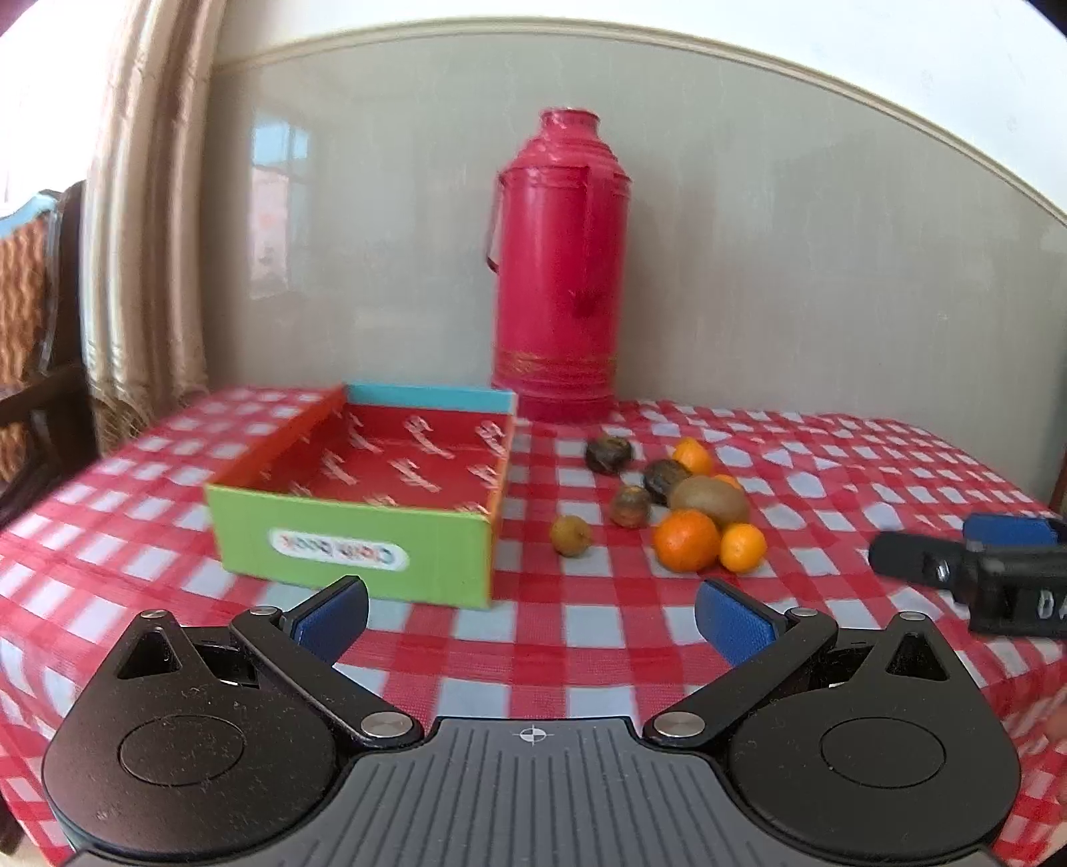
Q: quick one: does the small brown fruit at (568, 534) move right or left to get to the smaller orange citrus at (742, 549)?
A: Right
Q: Is the small brown fruit at (568, 534) thinner than 0.5 inches in width? Yes or no?
A: No
Q: Which horizontal direction must the kiwi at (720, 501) itself travel to be centred in the picture?
A: Left
